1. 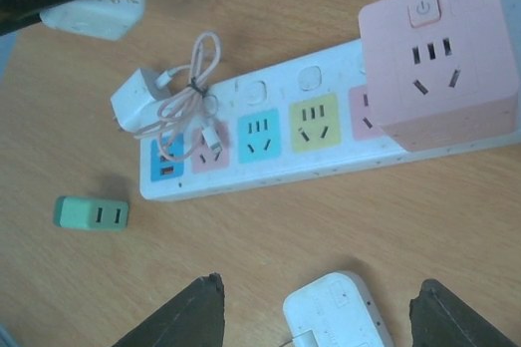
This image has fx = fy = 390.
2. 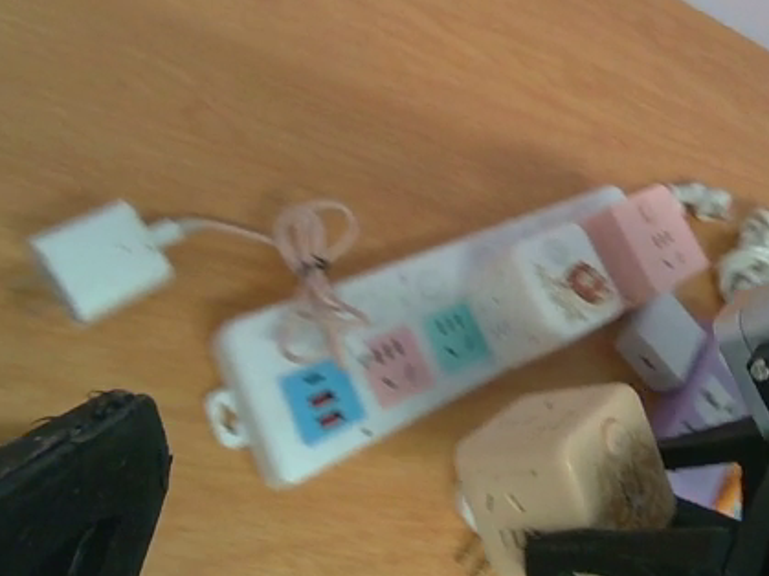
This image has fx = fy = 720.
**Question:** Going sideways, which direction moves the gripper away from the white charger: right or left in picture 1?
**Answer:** Left

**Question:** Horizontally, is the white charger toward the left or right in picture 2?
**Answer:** Left

